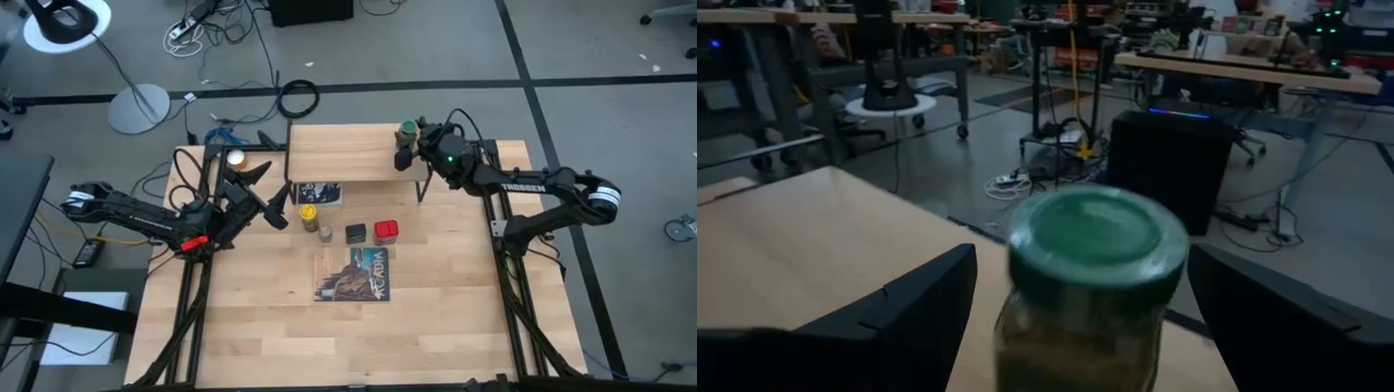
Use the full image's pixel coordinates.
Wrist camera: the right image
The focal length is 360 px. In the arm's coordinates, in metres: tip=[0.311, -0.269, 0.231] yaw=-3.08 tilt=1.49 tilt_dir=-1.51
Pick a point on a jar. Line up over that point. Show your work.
Jar: pixel (1091, 286)
Going straight down, the gripper lands at: (1083, 257)
Offset right in the image ≈ -0.002 m
Offset up in the image ≈ -0.035 m
Image right, in the arm's axes = (cos(yaw), sin(yaw)) = (cos(-3.08), sin(-3.08)) = (-0.998, -0.062)
Image up, in the arm's axes = (-sin(yaw), cos(yaw)) = (0.062, -0.998)
Move = offset right × image right + offset up × image up = -0.002 × (-0.998, -0.062) + (-0.035) × (0.062, -0.998) = (0.000, 0.035) m
Target = tip + move = (0.311, -0.269) + (0.000, 0.035) = (0.311, -0.234) m
Length of the move = √(0.000² + 0.035²) = 0.035 m
Lined up to begin with (within 0.02 m)? 0.035 ≥ 0.02, so no
